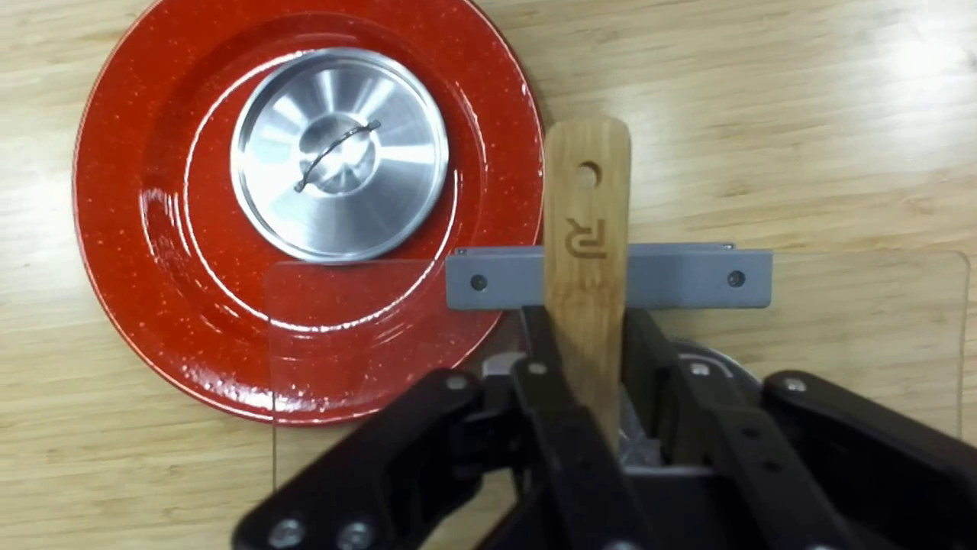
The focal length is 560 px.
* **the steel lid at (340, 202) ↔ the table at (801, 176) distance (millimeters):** 245
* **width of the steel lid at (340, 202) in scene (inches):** 5
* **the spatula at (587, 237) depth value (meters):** 0.16
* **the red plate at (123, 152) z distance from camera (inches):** 12
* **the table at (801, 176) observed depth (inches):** 12
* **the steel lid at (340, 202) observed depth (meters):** 0.30
